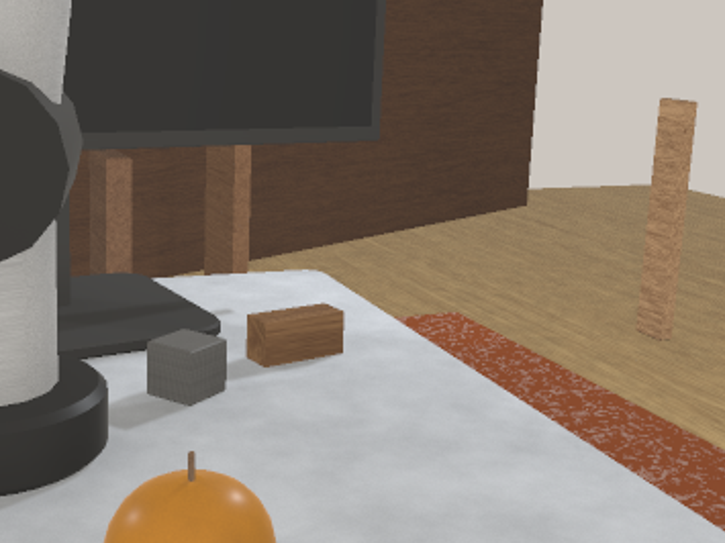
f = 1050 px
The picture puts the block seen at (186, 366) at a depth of 23 inches.
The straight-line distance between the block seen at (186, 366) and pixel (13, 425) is 5 inches.
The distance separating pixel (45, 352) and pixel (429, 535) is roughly 8 inches.
